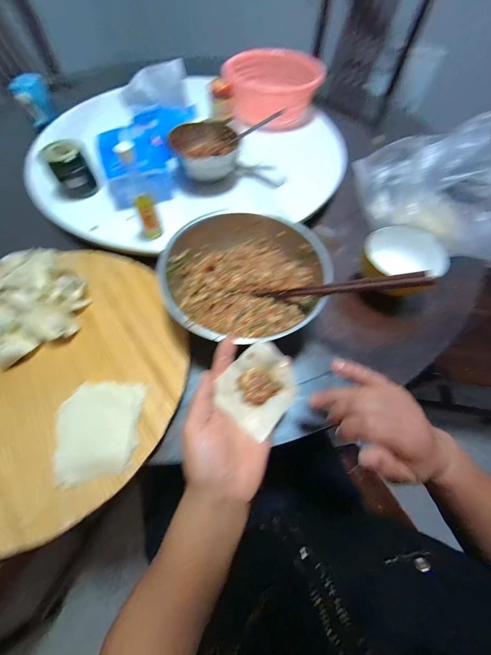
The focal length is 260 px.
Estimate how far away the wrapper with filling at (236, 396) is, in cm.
26.8
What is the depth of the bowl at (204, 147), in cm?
50.3
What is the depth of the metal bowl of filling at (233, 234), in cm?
37.5
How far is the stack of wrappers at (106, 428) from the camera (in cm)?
30.1
